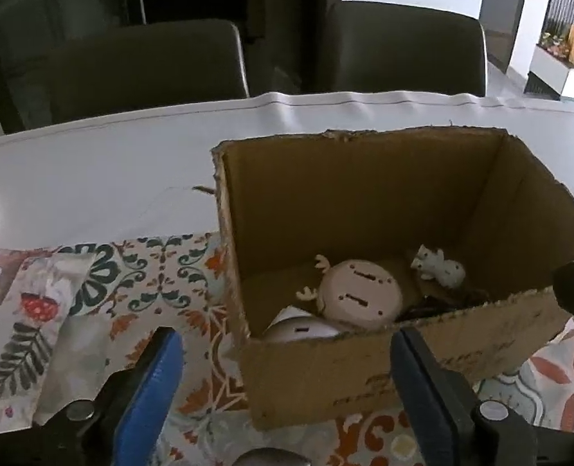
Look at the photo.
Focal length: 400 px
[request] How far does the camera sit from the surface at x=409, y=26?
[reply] Approx. 72.9 centimetres.
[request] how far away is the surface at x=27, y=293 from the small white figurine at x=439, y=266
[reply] Approx. 35.7 centimetres.
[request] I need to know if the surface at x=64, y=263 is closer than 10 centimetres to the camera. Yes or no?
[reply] No.
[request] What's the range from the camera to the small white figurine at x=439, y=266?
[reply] Approx. 32.9 centimetres.
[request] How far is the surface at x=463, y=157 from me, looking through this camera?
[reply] Approx. 28.7 centimetres.
